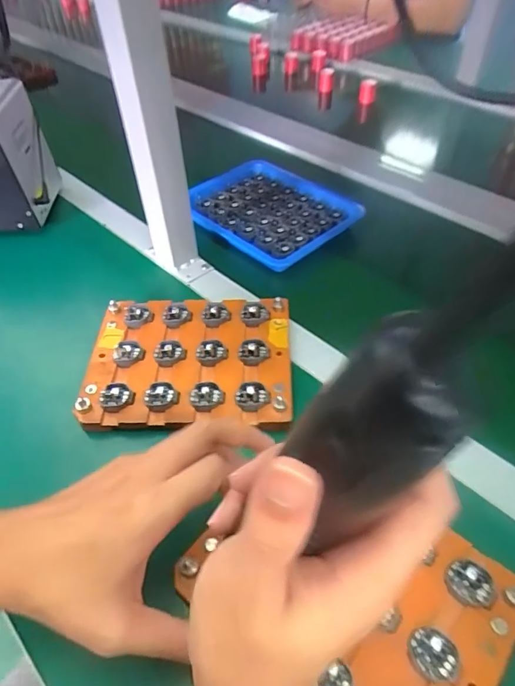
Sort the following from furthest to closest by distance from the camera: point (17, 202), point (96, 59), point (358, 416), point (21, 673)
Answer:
point (96, 59) > point (17, 202) > point (21, 673) > point (358, 416)

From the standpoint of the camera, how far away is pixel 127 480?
0.864ft

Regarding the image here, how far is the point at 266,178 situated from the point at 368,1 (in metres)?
0.779

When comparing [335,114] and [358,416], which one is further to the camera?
[335,114]

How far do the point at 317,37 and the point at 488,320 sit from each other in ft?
2.404

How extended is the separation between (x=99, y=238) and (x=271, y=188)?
0.839 feet

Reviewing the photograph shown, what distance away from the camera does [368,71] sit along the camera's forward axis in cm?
106.5

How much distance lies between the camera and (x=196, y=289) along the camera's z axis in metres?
0.531

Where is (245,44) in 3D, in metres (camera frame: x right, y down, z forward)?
(-0.038, -0.933, 1.403)

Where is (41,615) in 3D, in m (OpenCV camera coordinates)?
(-0.113, 0.142, 0.234)

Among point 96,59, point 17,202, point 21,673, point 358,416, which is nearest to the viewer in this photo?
point 358,416

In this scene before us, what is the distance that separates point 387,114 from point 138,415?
94.0 centimetres

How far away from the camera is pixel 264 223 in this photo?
59.4 cm

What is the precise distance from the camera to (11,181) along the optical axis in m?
0.553

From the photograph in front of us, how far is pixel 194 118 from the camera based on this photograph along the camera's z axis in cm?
89.7

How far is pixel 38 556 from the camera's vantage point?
0.240 meters

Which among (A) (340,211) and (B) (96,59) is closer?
(A) (340,211)

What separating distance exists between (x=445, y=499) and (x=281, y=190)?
57.0 cm

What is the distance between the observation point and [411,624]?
27.6 centimetres

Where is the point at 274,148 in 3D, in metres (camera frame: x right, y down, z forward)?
(0.031, -0.351, 0.811)

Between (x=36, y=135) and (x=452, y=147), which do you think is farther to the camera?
(x=452, y=147)

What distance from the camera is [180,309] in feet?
1.512

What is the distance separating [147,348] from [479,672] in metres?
0.344
